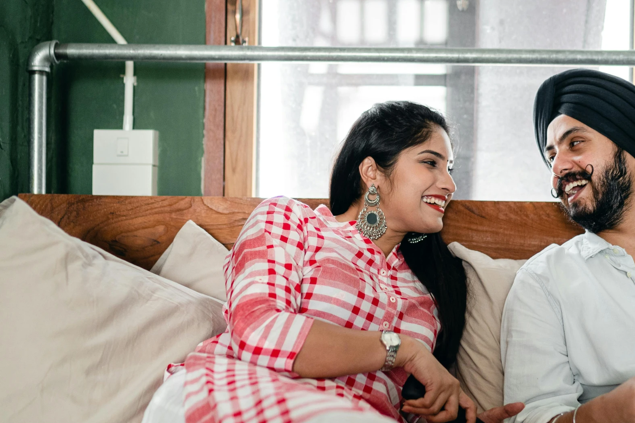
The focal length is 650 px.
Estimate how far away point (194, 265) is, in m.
1.400
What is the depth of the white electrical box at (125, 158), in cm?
181.4
